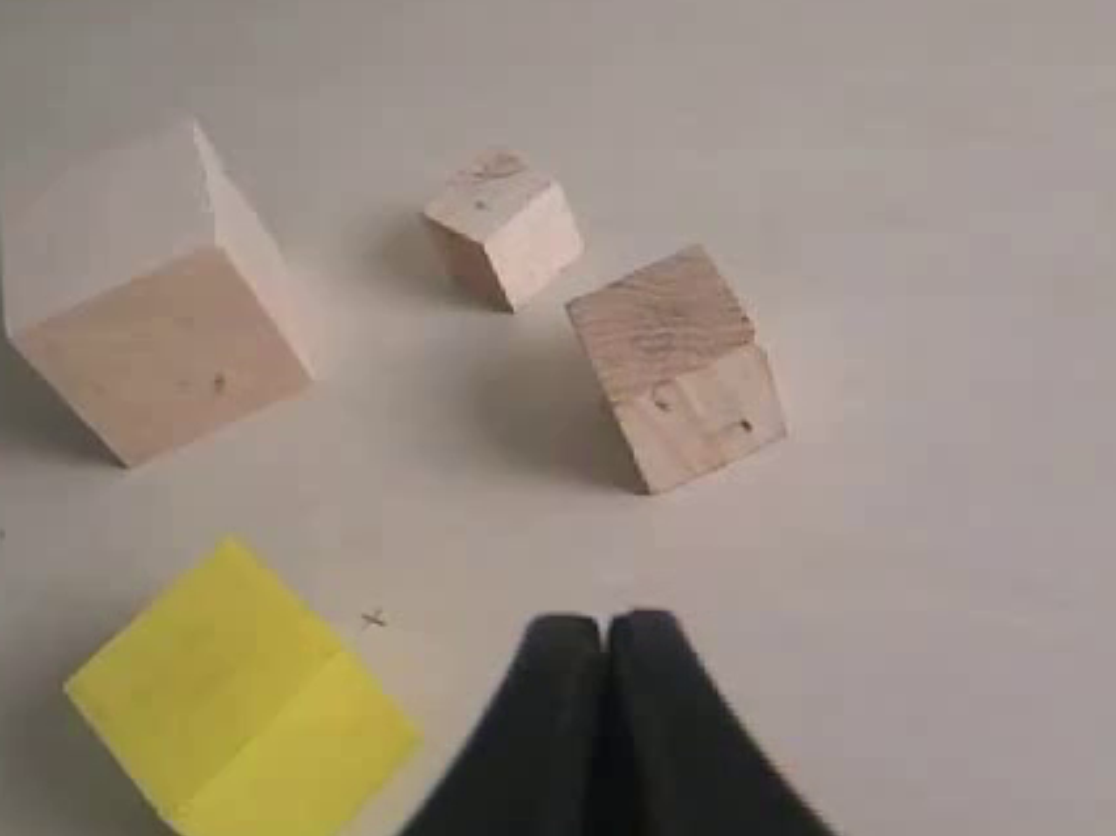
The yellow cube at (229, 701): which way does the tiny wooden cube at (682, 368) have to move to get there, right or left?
left
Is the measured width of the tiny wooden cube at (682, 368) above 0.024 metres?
Yes
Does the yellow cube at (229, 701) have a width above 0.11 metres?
No
